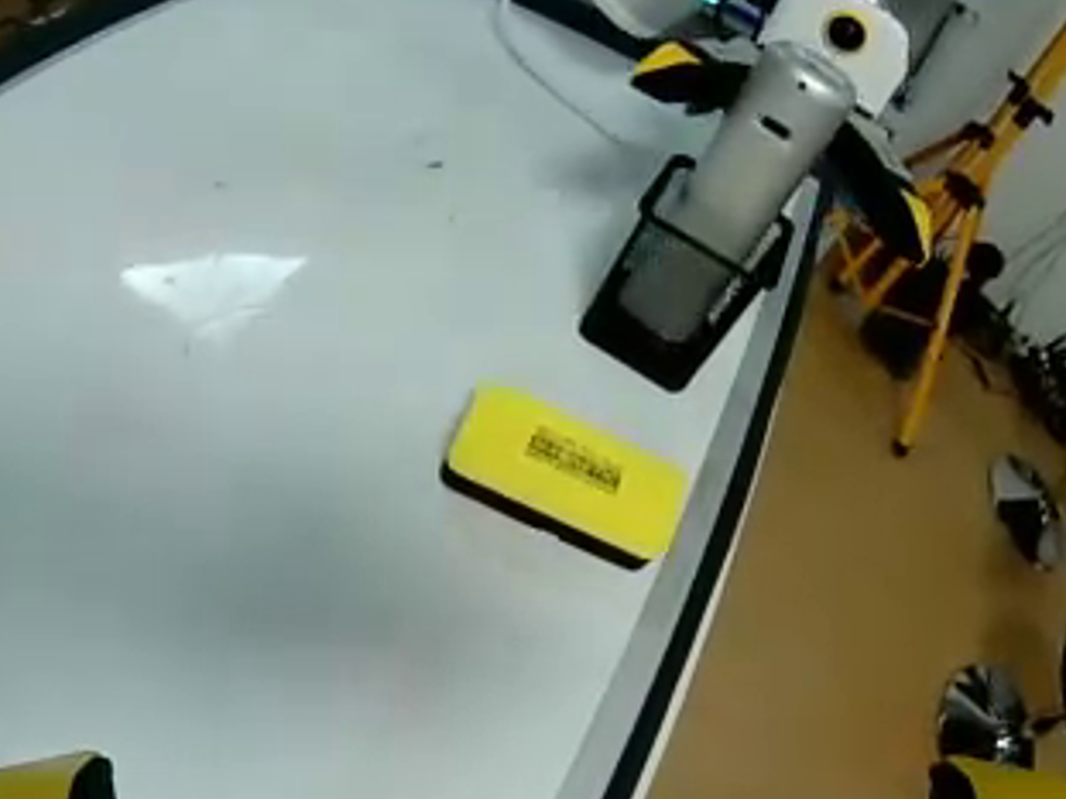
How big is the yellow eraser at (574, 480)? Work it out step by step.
Actual size ≈ 10.9 cm
Endpoints: (459, 427), (674, 527)
Size in the image = √((674 − 459)² + (527 − 427)²) = 237 px
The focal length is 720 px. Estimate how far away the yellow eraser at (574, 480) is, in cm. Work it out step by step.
Distance = focal length × actual size / size in the image = 720 × 10.9 / 237 = 33.1 cm
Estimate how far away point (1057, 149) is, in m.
1.705
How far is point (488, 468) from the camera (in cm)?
32.2
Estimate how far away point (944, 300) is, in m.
1.534
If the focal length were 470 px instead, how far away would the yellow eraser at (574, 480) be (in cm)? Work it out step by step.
Distance = focal length × actual size / size in the image = 470 × 10.9 / 237 = 21.6 cm
